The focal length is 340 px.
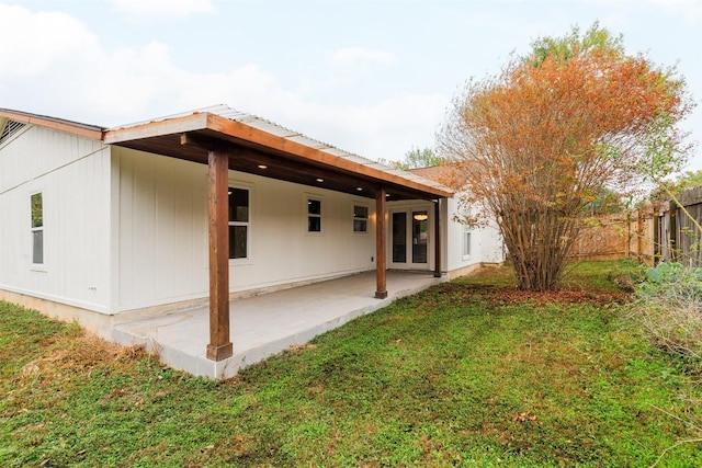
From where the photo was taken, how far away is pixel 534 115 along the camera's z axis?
5898mm

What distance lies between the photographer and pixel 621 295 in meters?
5.97

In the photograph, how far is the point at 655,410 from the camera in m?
2.56

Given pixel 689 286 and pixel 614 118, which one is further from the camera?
pixel 614 118

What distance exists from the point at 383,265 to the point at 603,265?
767 centimetres

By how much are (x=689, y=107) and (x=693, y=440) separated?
598 cm

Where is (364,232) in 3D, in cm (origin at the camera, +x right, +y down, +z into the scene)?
(40, -3, 1005)

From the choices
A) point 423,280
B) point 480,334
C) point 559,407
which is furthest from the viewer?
point 423,280

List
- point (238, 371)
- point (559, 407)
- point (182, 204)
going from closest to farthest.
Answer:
1. point (559, 407)
2. point (238, 371)
3. point (182, 204)

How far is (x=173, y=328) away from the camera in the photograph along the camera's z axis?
4.41 metres

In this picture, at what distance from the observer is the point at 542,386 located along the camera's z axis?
3.04m

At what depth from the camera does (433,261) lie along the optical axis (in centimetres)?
1009

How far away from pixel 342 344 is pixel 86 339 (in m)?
3.48

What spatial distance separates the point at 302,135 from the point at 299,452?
314 centimetres

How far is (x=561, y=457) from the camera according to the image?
2.13 metres

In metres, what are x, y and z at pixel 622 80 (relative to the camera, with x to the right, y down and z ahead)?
(4.30, -2.43, 5.39)

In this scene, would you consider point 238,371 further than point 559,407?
Yes

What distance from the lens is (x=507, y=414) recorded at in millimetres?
2633

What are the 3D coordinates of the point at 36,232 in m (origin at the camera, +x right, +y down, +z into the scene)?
(-5.87, -0.02, 6.36)

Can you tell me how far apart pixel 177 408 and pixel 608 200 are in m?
6.92

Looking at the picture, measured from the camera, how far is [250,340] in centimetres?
398

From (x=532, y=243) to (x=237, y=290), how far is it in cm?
561

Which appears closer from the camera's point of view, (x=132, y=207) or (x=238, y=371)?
(x=238, y=371)
